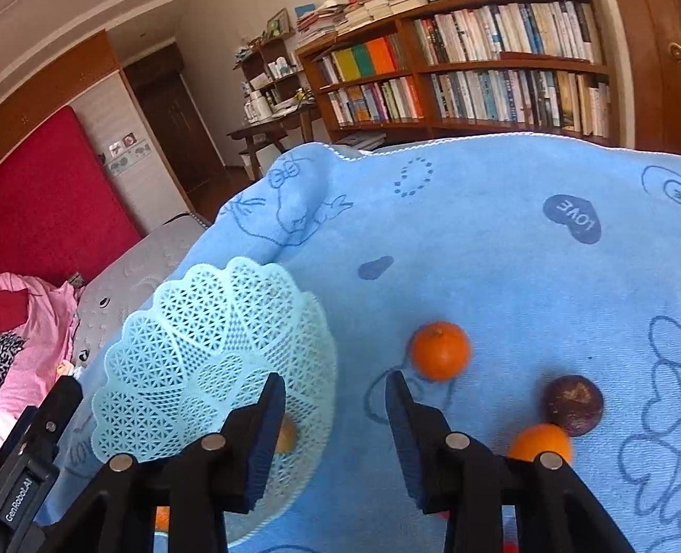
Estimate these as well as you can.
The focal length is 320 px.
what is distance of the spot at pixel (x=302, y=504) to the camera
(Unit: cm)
15.9
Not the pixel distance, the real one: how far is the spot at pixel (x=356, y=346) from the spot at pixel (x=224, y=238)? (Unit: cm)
20.0
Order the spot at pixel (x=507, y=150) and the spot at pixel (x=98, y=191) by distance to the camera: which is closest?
spot at pixel (x=507, y=150)
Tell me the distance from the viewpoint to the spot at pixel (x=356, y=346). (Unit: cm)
24.0
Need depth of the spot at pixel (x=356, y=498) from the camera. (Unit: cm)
15.4
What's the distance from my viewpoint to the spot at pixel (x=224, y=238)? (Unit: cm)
34.2
